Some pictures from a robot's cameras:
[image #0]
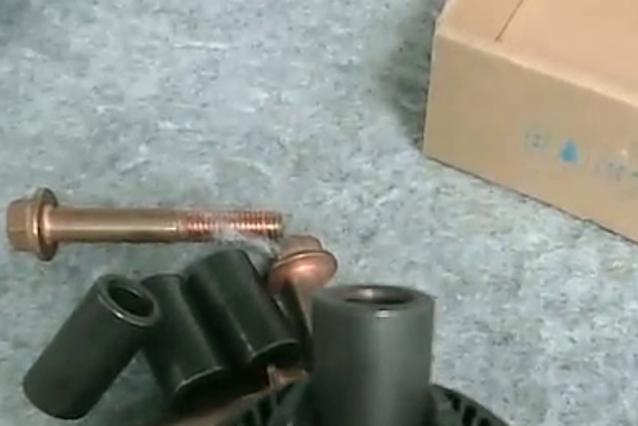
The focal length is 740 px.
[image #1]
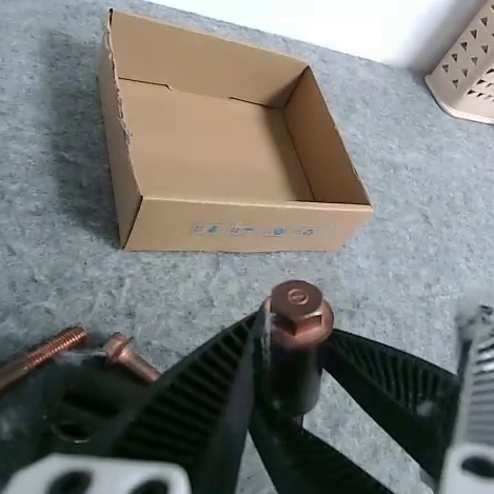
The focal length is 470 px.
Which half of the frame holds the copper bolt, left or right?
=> Left.
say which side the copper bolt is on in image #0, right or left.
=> Left.
